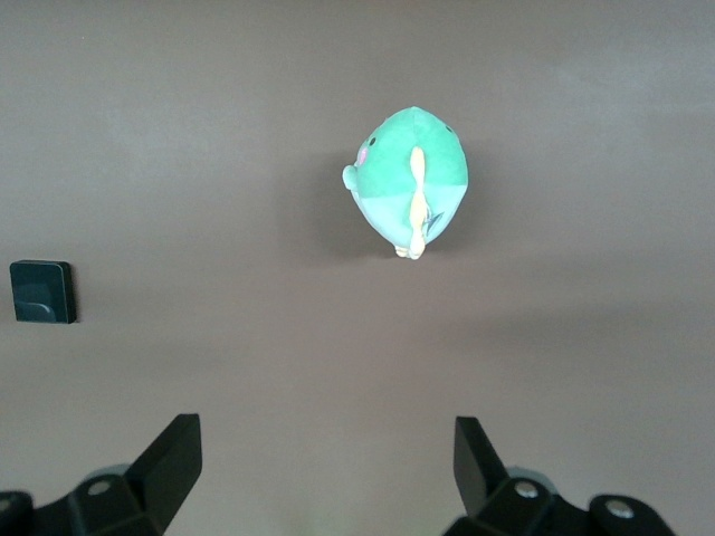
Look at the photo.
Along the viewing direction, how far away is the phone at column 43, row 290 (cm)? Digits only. 57.6
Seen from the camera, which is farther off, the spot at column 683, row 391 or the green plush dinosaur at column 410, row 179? spot at column 683, row 391
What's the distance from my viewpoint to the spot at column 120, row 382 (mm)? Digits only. 616
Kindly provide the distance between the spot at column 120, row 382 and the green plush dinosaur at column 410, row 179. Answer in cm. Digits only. 51.9
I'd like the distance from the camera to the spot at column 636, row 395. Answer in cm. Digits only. 59.7
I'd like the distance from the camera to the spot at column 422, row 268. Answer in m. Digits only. 0.569
